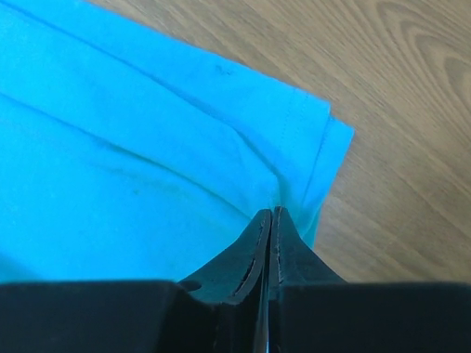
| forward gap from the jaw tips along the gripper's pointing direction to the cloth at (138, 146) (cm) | 4.3 |
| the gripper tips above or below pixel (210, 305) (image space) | above |
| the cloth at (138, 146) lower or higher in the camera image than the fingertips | higher |
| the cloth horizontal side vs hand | left |
